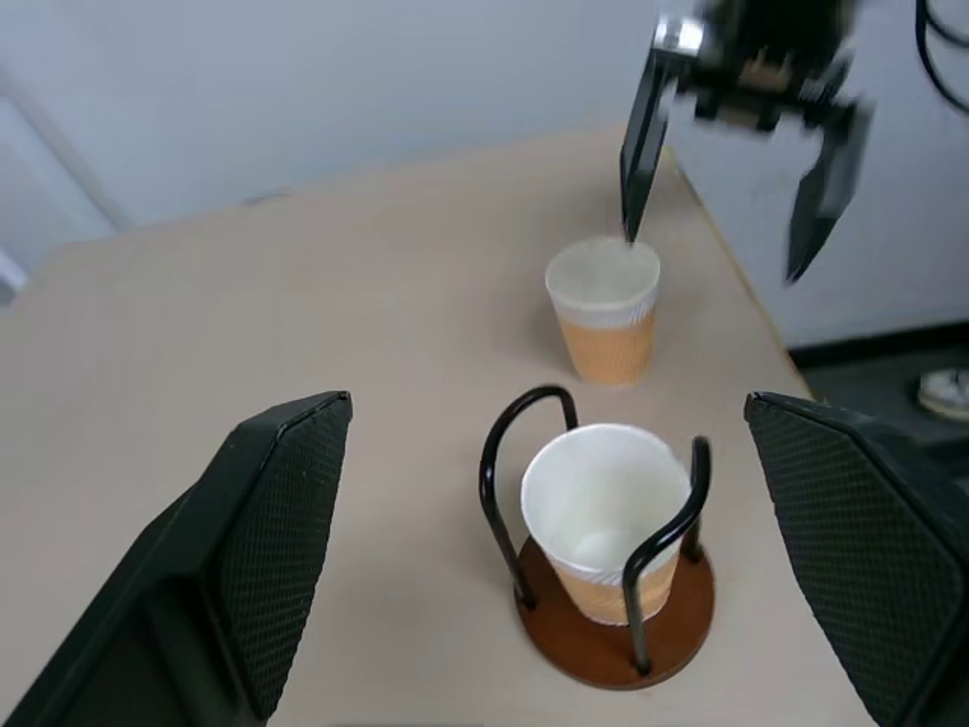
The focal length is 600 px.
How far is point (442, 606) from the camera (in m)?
0.33
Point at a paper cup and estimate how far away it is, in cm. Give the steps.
Position in the image: (603, 279)
Endpoints: (602, 238), (602, 382)
Size in pixels = 382 - 238 = 144 px
Actual size ≈ 9.3 cm
Depth = focal length × actual size / size in pixels = 600 × 9.3 / 144 = 38.8 cm
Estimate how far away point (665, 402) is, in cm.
38.8
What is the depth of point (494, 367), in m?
0.44
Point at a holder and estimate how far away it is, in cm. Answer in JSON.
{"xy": [594, 652], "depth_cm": 29.2}
